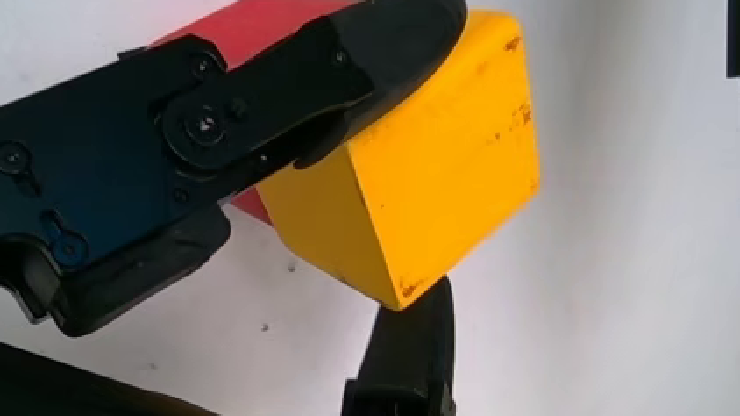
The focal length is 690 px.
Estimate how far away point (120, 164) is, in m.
0.083
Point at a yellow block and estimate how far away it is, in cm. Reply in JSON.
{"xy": [426, 171], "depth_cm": 13.5}
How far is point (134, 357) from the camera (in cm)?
23.9
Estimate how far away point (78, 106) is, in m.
0.082
